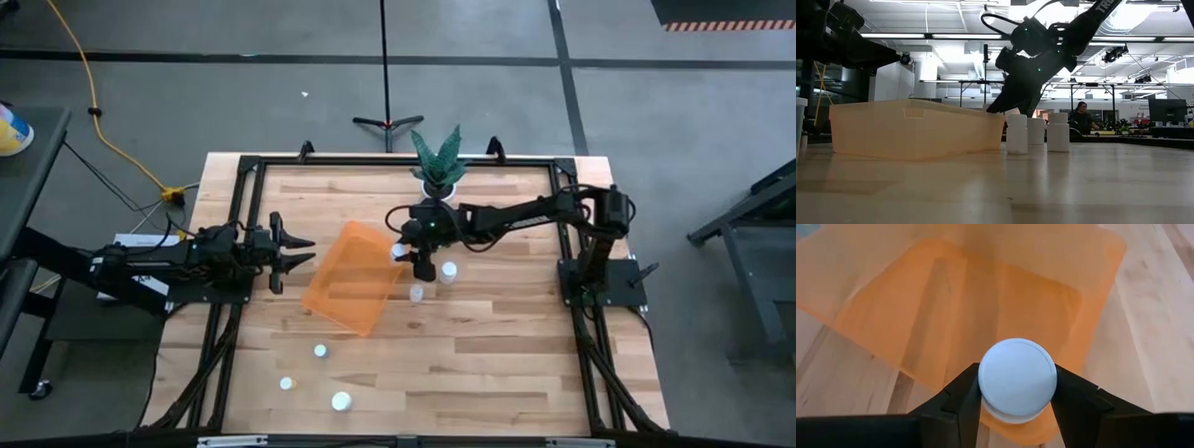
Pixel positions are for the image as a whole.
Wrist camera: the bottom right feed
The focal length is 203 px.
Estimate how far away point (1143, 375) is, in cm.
17.7
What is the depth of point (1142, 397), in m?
0.17
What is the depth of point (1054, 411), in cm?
9.5
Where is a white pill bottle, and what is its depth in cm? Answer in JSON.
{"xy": [1018, 378], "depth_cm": 9.2}
